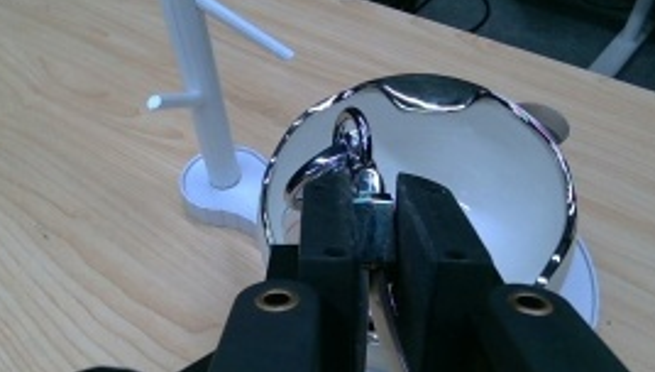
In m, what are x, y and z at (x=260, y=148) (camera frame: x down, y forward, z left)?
(-0.027, 0.382, 0.048)

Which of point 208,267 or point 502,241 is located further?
point 208,267

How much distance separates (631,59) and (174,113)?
1.463m

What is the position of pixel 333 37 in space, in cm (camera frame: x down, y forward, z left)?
(-13.0, 47.2, -0.5)

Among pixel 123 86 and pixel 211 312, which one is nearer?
pixel 211 312

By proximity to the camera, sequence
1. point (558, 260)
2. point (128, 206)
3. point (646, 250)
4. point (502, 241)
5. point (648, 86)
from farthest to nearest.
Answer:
1. point (648, 86)
2. point (128, 206)
3. point (646, 250)
4. point (502, 241)
5. point (558, 260)

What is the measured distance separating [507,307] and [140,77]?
0.432m

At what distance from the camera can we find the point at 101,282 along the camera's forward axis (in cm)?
31.0

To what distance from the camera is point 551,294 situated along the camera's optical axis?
7.4 centimetres

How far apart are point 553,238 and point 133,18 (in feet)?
1.471

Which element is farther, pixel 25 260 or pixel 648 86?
pixel 648 86

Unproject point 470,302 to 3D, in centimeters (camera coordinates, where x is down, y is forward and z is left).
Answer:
(1.7, 7.8, -2.1)

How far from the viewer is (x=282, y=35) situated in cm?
47.9

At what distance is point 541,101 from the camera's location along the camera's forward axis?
400 mm

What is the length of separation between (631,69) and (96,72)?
1445 millimetres

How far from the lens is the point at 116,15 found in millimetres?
519

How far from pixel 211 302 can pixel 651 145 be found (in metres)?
0.308

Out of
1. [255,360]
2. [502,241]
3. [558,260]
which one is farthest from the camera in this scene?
[502,241]

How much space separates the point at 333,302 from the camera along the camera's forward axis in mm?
79

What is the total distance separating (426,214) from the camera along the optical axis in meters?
0.091

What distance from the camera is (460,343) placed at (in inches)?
3.14

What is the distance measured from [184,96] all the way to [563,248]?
18.8cm

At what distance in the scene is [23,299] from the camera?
30.5cm
